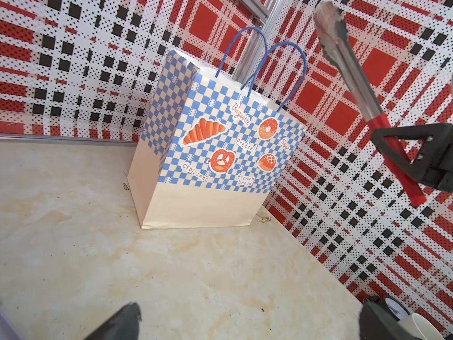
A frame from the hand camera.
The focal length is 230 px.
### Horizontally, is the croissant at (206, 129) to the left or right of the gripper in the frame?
left

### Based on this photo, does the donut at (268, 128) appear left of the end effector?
no

